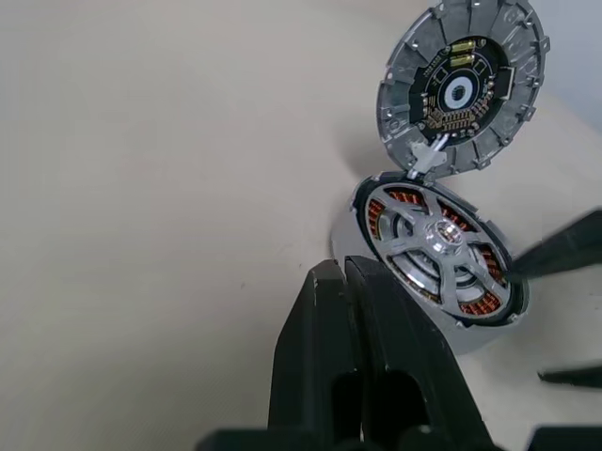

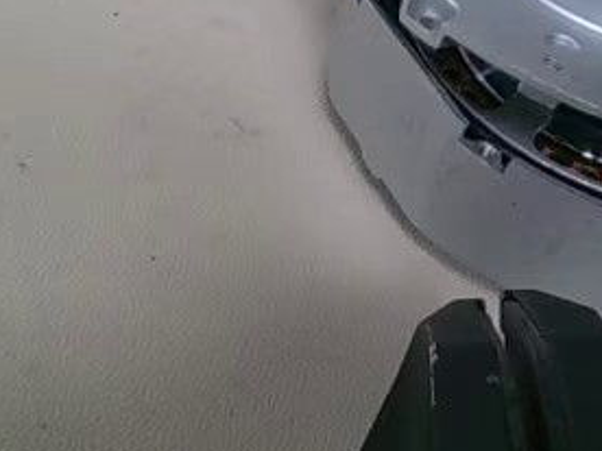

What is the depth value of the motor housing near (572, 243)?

12.8 centimetres

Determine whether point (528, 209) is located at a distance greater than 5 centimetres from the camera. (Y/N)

Y

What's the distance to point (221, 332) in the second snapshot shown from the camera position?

13.2 centimetres

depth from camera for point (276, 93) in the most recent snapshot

16.1 centimetres

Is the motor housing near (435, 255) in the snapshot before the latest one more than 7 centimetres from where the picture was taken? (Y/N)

Y

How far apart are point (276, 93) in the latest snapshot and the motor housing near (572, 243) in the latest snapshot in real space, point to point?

6.2 centimetres

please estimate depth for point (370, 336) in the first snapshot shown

6.8 centimetres

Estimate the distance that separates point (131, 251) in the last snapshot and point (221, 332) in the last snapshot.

1.9 centimetres

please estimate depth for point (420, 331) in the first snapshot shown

7.0 centimetres

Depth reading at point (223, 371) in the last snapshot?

12.8 centimetres

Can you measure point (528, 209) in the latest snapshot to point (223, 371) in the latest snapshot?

5.1 centimetres

